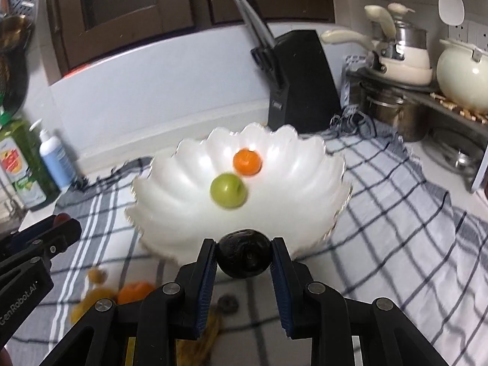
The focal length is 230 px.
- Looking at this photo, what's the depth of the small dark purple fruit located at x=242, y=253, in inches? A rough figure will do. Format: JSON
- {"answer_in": 4}
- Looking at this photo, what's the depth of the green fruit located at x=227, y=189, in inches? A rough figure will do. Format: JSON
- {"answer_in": 12}
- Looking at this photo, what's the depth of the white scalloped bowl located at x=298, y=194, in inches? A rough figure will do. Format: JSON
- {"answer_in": 13}
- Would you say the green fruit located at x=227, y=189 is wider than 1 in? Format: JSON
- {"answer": true}
